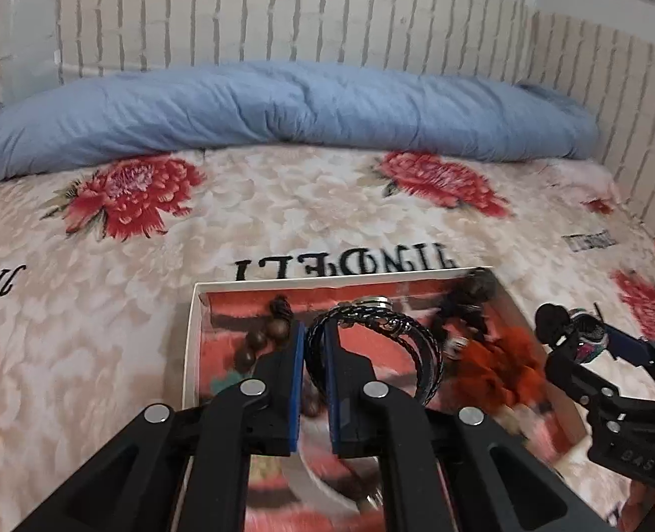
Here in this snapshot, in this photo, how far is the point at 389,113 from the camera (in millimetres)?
603

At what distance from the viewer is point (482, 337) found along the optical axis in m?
0.276

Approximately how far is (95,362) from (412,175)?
1.905 ft

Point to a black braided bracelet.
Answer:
(394, 335)

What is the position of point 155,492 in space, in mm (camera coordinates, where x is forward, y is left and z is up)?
(42, 33, -46)

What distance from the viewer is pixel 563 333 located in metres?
0.145

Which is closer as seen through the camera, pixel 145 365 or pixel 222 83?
pixel 145 365

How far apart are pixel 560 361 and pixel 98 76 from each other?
4.002 ft

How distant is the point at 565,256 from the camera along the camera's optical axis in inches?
17.10

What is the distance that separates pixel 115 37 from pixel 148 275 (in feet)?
2.970

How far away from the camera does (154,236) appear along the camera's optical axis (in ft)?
1.153

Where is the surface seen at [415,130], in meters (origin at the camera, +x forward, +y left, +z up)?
(0.619, -0.198, 0.298)

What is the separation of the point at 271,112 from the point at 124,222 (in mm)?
347

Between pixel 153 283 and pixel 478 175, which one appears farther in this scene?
pixel 478 175

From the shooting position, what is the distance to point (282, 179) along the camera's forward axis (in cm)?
48.8

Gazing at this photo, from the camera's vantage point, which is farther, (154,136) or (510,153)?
(510,153)

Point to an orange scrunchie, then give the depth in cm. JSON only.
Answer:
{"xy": [498, 370], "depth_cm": 23.5}

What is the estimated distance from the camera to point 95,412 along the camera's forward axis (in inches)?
6.89

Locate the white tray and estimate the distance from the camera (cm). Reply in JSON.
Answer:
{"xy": [191, 335], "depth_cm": 22.6}

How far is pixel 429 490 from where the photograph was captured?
0.149 ft
